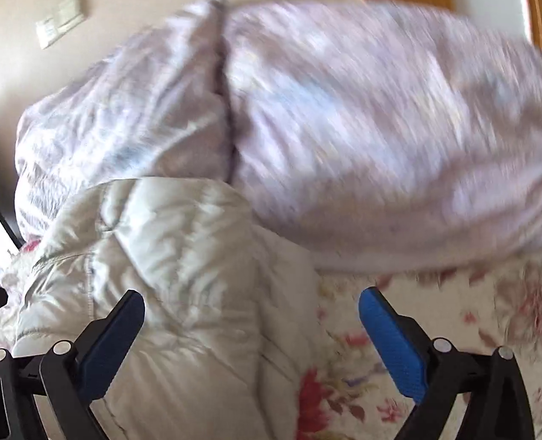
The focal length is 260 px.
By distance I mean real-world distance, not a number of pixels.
> How long would a straight line from the point at column 122, row 96 to the point at column 218, row 158 be?
17.2 cm.
> i need the depth for the point at column 122, row 96
29.8 cm.
> How far from the point at column 321, row 179 is the point at column 259, row 194?
8.1 cm.
